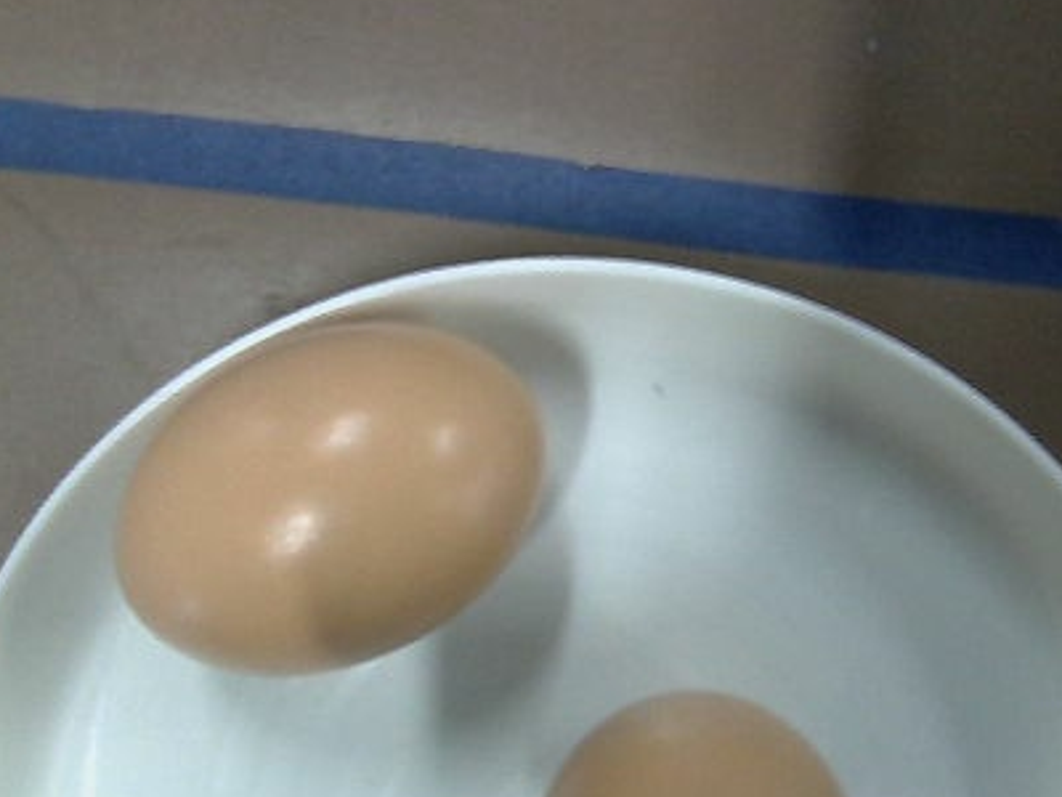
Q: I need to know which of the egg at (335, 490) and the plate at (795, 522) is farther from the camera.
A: The plate
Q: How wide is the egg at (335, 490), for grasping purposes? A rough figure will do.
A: Approx. 5 centimetres
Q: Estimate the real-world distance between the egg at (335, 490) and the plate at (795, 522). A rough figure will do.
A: Approx. 7 centimetres
